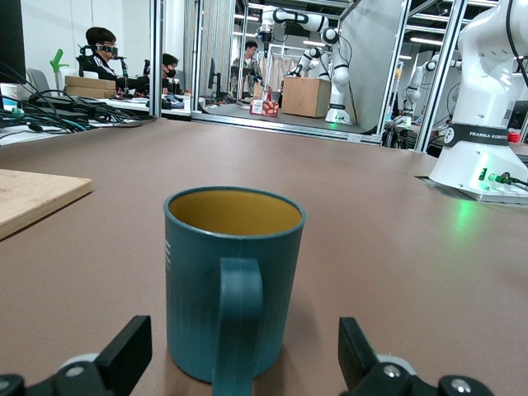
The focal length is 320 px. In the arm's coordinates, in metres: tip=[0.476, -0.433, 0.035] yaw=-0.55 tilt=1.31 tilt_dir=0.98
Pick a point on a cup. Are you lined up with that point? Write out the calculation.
Cup: pixel (233, 280)
Where the gripper would land if it went straight down: (246, 322)
Offset right in the picture: about -0.008 m
Offset up in the picture: about -0.016 m (measured in the arm's xy plane; from this camera angle, the point appears above the landing spot)
Picture right, in the arm's axes = (cos(yaw), sin(yaw)) = (cos(-0.55), sin(-0.55)) = (0.853, -0.523)
Picture up, in the arm's axes = (-sin(yaw), cos(yaw)) = (0.523, 0.853)
Move = offset right * picture right + offset up * picture up = -0.008 * (0.853, -0.523) + (-0.016) * (0.523, 0.853) = (-0.015, -0.009) m
Target = tip + move = (0.476, -0.433) + (-0.015, -0.009) = (0.461, -0.442) m
Distance to move = sqrt((-0.015)^2 + (-0.009)^2) = 0.017 m
Lined up (within 0.02 m)? 0.017 < 0.02, so yes
